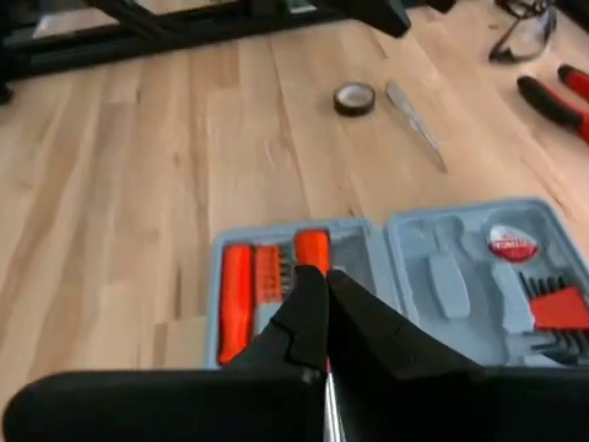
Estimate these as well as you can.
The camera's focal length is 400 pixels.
left or right the small tape roll:
right
tool tip to the small tape roll along axis (meters):
0.35
